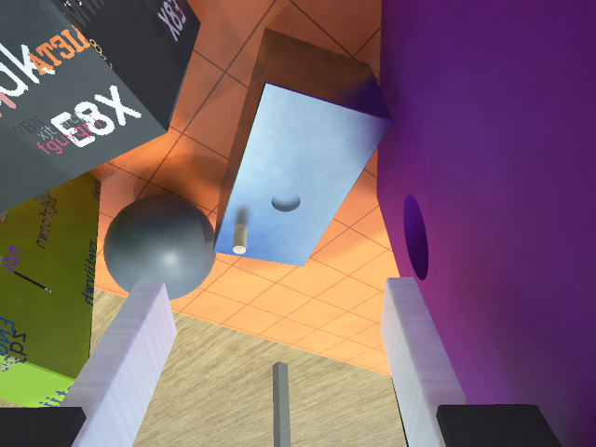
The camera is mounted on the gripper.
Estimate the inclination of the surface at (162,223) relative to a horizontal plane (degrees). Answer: 77°.
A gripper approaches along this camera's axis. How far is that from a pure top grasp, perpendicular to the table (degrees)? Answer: 48°.
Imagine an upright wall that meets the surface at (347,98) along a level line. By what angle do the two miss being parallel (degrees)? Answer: 0°.
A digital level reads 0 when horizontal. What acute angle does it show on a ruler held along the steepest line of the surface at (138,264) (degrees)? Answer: 36°.
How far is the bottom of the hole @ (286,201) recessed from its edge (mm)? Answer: 3 mm.
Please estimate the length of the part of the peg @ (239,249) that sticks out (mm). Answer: 15 mm.
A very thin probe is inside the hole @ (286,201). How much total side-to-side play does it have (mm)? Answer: 14 mm.
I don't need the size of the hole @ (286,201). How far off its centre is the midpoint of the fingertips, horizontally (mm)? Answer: 23 mm.
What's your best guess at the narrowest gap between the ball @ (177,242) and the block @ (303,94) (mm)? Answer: 6 mm.
